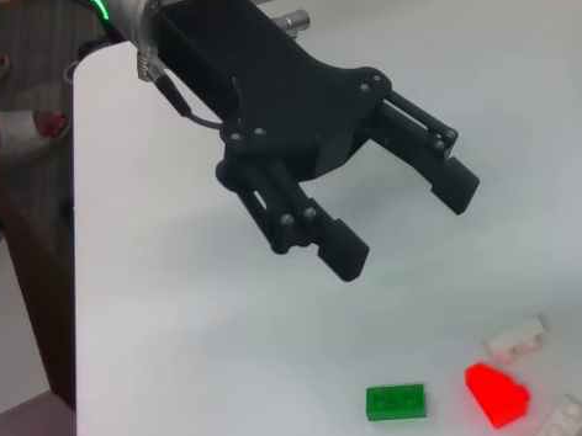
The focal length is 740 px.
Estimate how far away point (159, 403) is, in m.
0.429
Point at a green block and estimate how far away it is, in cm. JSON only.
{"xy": [397, 402], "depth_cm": 39.5}
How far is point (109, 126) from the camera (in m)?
0.580
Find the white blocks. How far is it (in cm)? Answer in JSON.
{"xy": [513, 340], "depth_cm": 40.6}
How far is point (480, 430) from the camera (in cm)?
39.0
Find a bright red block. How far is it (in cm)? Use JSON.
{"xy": [498, 394], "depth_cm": 38.6}
